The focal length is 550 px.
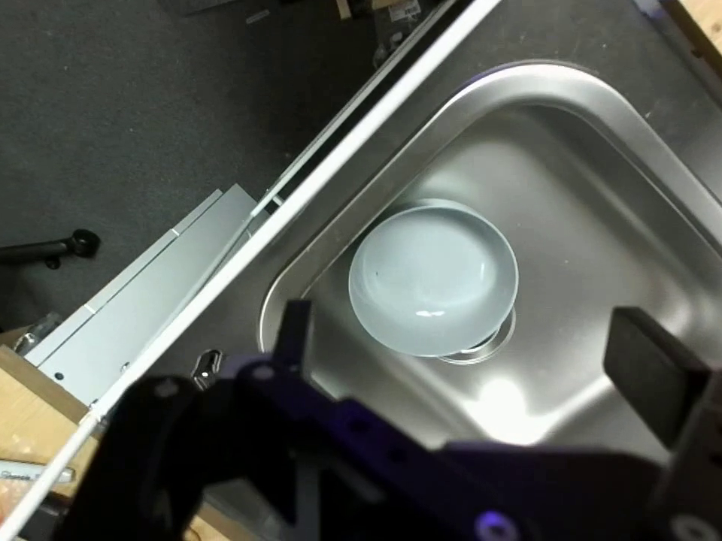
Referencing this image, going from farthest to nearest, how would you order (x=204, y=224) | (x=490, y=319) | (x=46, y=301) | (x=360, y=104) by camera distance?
(x=46, y=301) → (x=360, y=104) → (x=204, y=224) → (x=490, y=319)

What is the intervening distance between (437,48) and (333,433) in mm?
338

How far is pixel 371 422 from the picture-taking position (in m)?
0.093

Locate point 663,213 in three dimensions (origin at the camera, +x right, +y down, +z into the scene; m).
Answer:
(0.294, -0.055, 0.546)

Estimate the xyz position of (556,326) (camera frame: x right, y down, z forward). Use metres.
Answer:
(0.234, 0.067, 0.667)

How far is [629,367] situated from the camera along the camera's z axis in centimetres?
15.0

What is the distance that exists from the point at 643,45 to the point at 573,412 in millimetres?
449

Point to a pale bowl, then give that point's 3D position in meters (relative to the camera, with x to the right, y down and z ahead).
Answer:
(434, 279), at (0.085, 0.010, 0.646)

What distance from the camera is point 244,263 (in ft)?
1.411

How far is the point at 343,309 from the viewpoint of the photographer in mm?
643

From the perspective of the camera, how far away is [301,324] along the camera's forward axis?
14.0 centimetres

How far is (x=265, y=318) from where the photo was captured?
1.658 ft

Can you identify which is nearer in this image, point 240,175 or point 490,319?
point 490,319

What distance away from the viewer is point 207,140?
53.93 inches

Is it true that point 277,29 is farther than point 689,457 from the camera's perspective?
Yes

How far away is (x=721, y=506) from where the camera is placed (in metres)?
0.075

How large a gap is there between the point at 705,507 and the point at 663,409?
0.066 m

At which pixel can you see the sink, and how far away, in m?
(581, 202), 0.604 m

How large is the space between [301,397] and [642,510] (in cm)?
5.9
